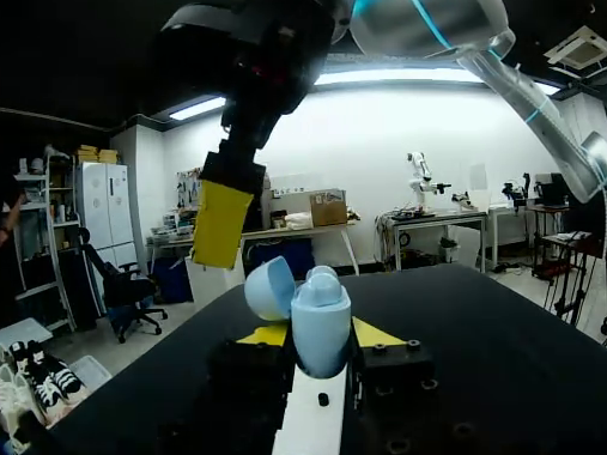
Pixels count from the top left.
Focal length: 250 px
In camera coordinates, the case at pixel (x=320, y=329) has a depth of 0.3 ft.
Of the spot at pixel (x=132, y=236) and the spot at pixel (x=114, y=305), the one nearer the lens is the spot at pixel (x=114, y=305).
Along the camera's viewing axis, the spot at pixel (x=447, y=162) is 9.1 ft out.
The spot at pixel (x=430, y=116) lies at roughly 9.1 ft from the camera.
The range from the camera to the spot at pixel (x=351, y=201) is 10.0 ft.
